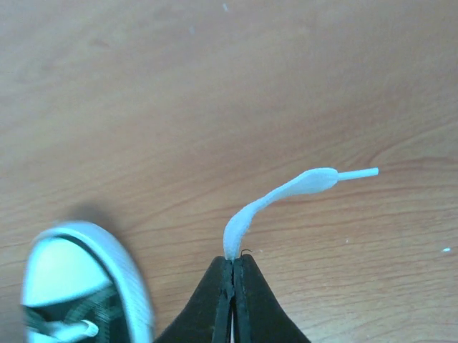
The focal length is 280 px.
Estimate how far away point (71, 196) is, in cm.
25.3
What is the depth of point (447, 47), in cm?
19.4
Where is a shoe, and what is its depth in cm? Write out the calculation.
Location: (84, 293)
Opposite edges: (23, 282), (143, 282)
Apparent size = 143 - 23 = 120 px
Real size ≈ 8.6 cm
Depth = focal length · real size / apparent size = 280 · 8.6 / 120 = 20.1 cm
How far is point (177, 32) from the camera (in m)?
0.256
